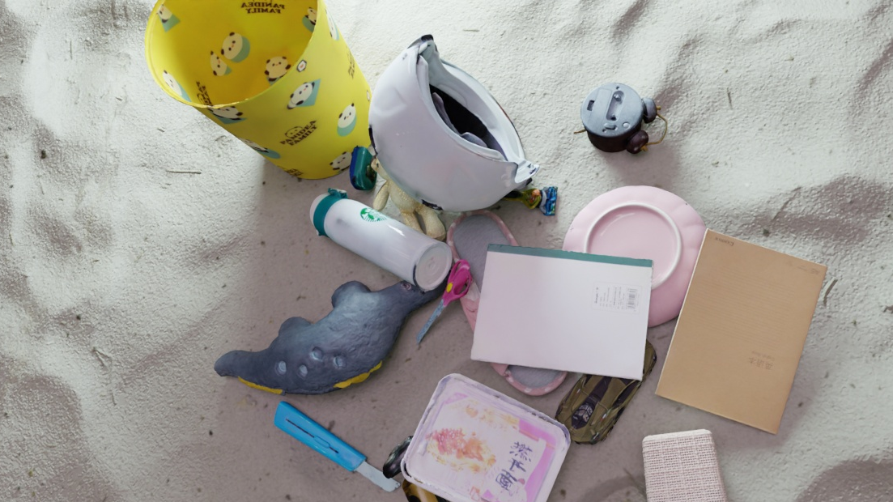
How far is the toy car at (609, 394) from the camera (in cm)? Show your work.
Edges: (649, 342), (571, 439)
Real size across the line of sight ≈ 15.3 cm
Size in the image = √((649 − 571)² + (439 − 342)²) = 124 px
Focal length ≈ 740 px
Distance from the camera = focal length × real size ÷ size in the image = 740 × 15.3 ÷ 124 = 91.3 cm
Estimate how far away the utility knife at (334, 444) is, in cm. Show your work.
Edges: (275, 410), (395, 490)
Real size across the line of sight ≈ 18.8 cm
Size in the image = √((395 − 275)² + (490 − 410)²) = 144 px
Distance from the camera = focal length × real size ÷ size in the image = 740 × 18.8 ÷ 144 = 96.6 cm
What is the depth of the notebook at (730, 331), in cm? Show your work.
Edges: (769, 248), (716, 415)
Real size across the line of sight ≈ 21.0 cm
Size in the image = √((769 − 716)² + (415 − 248)²) = 175 px
Distance from the camera = focal length × real size ÷ size in the image = 740 × 21.0 ÷ 175 = 88.8 cm
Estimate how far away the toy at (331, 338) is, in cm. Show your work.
Edges: (261, 389), (441, 283)
Real size across the line of sight ≈ 27.7 cm
Size in the image = √((441 − 261)² + (389 − 283)²) = 209 px
Distance from the camera = focal length × real size ÷ size in the image = 740 × 27.7 ÷ 209 = 98.1 cm
